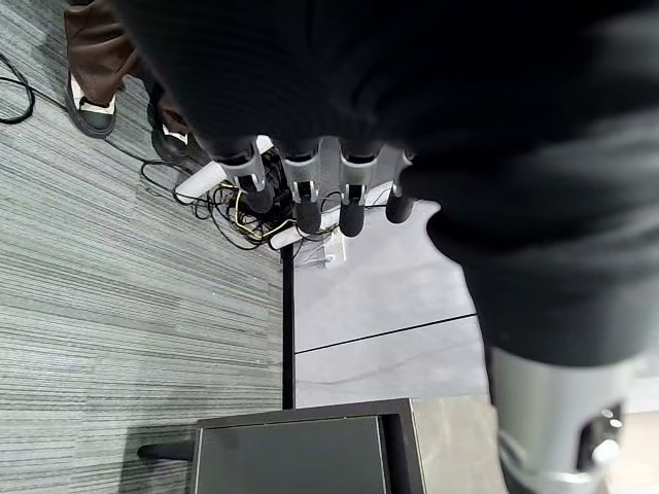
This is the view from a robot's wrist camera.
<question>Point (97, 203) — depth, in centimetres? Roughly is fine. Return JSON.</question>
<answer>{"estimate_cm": 68}</answer>
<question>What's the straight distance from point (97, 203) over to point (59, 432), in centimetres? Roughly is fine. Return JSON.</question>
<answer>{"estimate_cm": 44}</answer>
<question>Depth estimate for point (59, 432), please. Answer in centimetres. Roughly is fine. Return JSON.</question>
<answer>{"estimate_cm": 53}</answer>
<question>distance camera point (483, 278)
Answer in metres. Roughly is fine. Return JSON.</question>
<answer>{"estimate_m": 0.06}</answer>
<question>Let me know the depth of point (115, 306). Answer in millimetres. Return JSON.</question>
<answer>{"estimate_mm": 663}</answer>
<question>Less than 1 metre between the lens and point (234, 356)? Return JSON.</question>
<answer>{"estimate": true}</answer>
